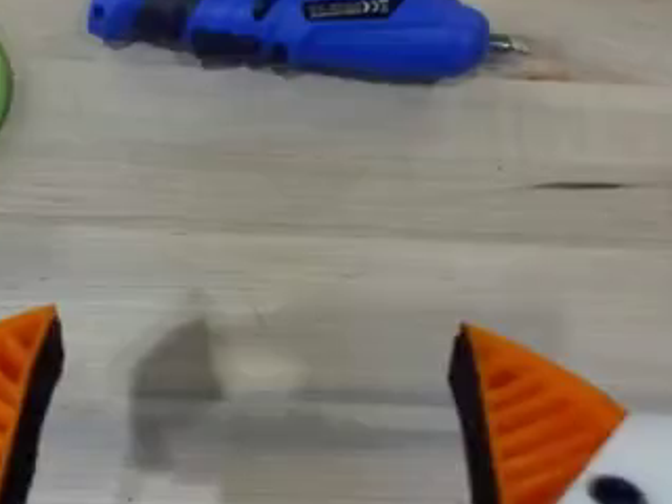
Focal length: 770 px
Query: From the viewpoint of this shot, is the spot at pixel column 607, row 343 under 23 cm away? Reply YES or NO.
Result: NO.
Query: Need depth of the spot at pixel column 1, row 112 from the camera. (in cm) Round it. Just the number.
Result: 39
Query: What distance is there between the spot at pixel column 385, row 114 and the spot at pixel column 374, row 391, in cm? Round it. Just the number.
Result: 15
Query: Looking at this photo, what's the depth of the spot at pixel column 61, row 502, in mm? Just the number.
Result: 381
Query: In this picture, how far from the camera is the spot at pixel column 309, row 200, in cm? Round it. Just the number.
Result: 42
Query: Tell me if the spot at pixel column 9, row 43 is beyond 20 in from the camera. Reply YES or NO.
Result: NO.
